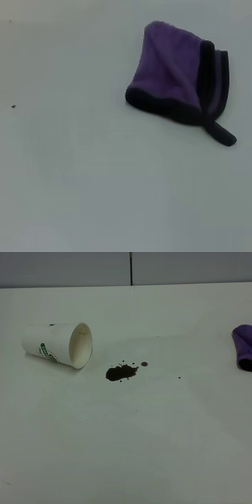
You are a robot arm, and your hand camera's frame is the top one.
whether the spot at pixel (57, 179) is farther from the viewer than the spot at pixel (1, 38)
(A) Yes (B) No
B
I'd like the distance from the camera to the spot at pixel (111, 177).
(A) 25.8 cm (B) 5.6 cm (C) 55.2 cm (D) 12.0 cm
C
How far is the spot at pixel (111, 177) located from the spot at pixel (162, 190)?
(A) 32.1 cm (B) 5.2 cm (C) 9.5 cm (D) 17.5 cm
B
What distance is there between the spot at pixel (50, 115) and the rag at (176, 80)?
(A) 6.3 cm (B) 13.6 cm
B
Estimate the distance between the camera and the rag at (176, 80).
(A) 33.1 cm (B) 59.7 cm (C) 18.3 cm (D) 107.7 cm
B
